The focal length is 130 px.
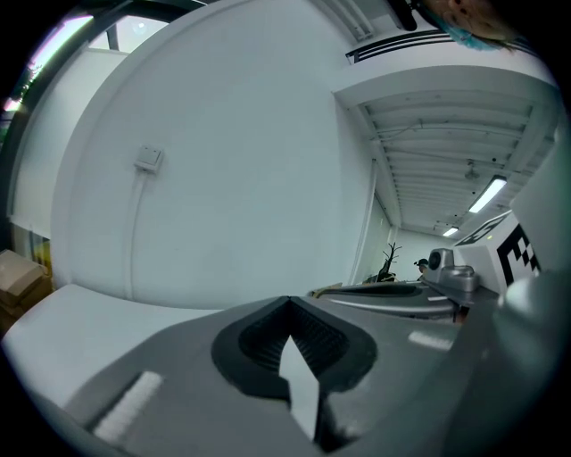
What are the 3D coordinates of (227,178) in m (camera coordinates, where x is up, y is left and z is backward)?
(0.213, 0.244, -0.492)

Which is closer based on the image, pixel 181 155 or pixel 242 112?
pixel 181 155

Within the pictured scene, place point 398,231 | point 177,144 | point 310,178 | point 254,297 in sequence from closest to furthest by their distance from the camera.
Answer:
point 177,144 → point 254,297 → point 310,178 → point 398,231

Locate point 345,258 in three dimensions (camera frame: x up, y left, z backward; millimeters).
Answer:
(-296, -624, -1370)

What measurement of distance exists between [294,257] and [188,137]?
795 millimetres

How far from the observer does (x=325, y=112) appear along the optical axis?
799 mm

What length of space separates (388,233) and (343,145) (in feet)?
13.581

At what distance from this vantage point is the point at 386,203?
8.890ft

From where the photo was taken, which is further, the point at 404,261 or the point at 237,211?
the point at 404,261

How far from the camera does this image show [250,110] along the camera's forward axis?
0.476m

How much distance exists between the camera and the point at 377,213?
255.4 cm

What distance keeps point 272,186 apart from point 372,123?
160.7cm

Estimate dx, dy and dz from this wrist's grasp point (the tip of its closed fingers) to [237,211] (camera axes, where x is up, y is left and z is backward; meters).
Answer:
(0.135, 0.221, -0.437)

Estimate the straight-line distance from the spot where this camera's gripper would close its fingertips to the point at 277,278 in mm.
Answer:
681

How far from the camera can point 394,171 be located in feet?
6.289

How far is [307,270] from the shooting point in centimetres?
93.3

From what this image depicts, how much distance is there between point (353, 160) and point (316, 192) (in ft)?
2.393

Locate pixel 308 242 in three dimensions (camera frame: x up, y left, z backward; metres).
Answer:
(-0.076, -0.136, -0.888)

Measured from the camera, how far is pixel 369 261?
2683 mm

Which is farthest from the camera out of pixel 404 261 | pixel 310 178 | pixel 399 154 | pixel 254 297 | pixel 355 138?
pixel 404 261

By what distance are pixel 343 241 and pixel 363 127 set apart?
1.278m

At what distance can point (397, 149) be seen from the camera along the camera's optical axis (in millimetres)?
1432

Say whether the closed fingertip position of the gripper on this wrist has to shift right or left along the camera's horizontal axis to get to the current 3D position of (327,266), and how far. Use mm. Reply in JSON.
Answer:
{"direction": "right", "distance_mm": 340}

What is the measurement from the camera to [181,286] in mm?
429

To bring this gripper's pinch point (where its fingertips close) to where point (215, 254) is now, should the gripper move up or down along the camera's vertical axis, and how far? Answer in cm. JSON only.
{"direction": "down", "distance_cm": 4.5}

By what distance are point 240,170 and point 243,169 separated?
0.016 m
